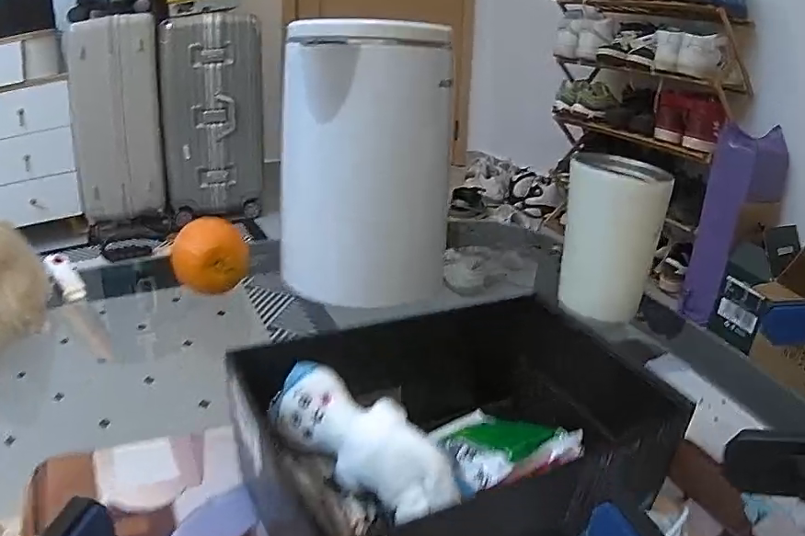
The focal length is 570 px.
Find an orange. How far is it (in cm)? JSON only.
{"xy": [211, 251], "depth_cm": 42.9}
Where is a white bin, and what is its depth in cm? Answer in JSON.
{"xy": [369, 88], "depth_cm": 37.2}
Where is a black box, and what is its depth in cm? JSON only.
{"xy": [518, 359], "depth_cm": 32.1}
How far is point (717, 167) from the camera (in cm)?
122.5
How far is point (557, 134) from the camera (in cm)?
211.9
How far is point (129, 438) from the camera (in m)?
0.302
